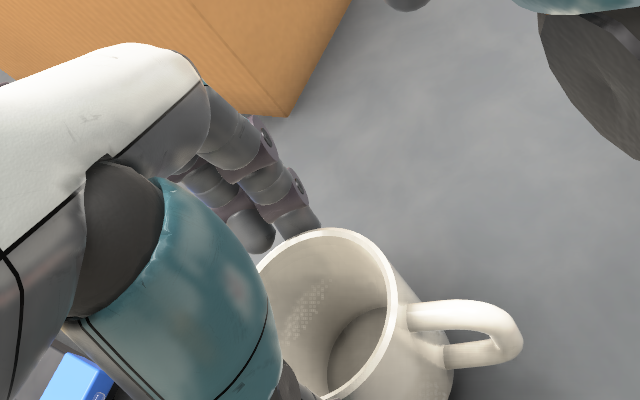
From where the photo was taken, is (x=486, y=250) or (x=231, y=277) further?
(x=486, y=250)

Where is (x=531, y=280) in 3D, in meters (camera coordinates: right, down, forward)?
(0.107, 0.041, 0.259)

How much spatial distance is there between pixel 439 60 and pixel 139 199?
1.026ft

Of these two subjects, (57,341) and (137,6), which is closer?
(137,6)

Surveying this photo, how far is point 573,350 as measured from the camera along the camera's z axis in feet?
0.769

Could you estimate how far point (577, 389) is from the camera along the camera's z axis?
0.226m

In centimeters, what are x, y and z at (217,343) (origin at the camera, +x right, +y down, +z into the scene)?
(-2.0, 2.9, 10.2)

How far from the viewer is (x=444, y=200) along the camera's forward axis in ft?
1.006

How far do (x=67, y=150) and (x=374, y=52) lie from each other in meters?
0.345

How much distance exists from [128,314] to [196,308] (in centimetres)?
1.2

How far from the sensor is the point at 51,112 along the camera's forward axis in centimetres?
9.1

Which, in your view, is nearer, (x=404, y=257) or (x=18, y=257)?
(x=18, y=257)

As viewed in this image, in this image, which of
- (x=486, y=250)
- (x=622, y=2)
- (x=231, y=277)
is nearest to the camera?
(x=622, y=2)

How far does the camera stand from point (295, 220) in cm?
22.9

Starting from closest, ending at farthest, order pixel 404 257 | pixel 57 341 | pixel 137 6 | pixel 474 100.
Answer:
pixel 404 257
pixel 474 100
pixel 137 6
pixel 57 341

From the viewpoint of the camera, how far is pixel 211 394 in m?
0.105

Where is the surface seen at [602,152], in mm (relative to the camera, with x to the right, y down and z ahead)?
(151, -25, 275)

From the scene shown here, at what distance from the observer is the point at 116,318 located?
9.2 centimetres

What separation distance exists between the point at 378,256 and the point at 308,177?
0.178m

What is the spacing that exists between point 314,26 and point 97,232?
368 millimetres

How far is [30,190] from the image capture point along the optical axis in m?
0.079

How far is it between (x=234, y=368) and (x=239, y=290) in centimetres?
1.6

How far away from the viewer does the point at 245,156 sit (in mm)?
193
